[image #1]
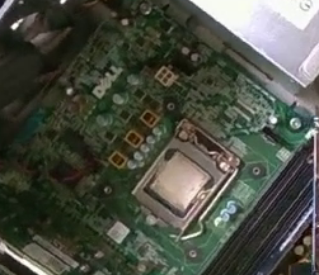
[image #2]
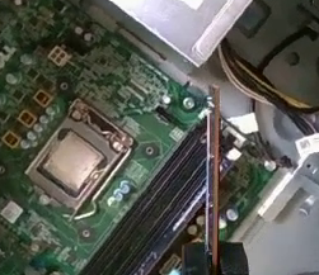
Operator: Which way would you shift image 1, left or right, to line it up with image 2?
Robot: left
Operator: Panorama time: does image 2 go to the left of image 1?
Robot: no
